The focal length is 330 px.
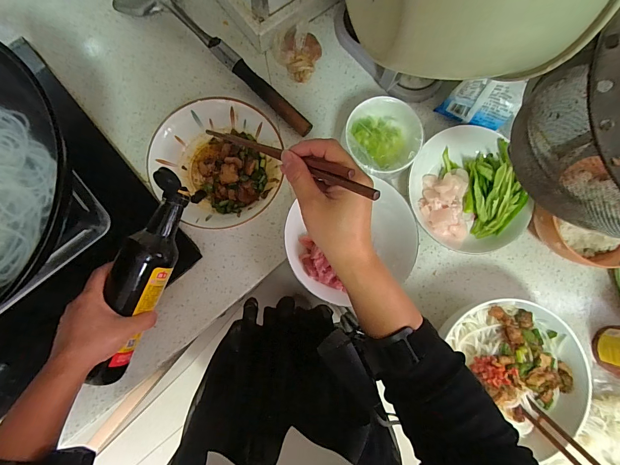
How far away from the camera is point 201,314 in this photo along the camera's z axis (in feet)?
1.515

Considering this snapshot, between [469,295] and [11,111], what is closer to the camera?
[11,111]

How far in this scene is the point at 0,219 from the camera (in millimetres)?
370

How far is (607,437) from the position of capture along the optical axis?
1.459 feet

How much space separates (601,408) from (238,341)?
0.815 metres

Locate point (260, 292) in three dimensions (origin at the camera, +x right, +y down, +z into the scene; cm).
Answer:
(-15.4, 18.7, 102.6)

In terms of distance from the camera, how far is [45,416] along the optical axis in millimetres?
302

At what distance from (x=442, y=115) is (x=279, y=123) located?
250mm

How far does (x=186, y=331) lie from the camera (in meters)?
0.458

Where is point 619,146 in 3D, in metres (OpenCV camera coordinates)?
(0.165, -0.046, 0.176)

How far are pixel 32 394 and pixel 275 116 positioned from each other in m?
0.428

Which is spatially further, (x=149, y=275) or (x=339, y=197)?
(x=149, y=275)

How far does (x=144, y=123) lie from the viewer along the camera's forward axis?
0.489m

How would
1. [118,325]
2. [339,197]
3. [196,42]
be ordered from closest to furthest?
[339,197]
[118,325]
[196,42]

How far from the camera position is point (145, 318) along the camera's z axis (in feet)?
1.276

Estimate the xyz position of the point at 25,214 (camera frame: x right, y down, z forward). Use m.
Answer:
(-0.321, -0.020, 0.373)

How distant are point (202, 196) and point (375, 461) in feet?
1.300

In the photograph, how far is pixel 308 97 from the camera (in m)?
0.504

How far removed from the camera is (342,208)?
26.6 cm

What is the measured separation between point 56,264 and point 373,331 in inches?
16.51

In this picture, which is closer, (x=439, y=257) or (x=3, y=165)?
(x=3, y=165)

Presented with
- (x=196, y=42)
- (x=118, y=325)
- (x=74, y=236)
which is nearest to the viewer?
(x=118, y=325)

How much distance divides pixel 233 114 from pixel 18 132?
0.248 m
